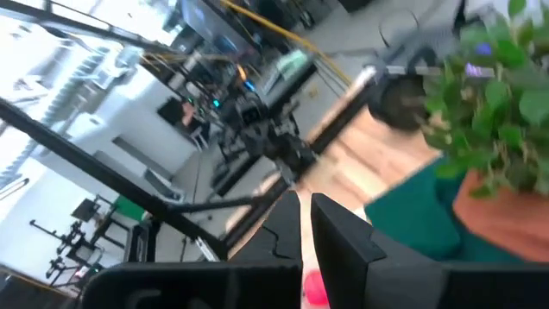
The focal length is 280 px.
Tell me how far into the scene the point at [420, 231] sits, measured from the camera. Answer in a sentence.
The depth is 430mm.
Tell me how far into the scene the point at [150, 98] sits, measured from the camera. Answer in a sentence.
The depth is 4841mm.
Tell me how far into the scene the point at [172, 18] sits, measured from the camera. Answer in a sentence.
The depth is 4394mm.
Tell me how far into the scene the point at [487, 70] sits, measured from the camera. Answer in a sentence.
The depth is 305mm.
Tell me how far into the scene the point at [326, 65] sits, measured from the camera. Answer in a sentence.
The depth is 1120mm.
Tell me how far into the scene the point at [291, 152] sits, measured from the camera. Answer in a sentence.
The depth is 838mm.
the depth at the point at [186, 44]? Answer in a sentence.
That's 4521mm.
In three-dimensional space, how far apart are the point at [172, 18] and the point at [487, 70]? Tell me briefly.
Looks like 4922mm.
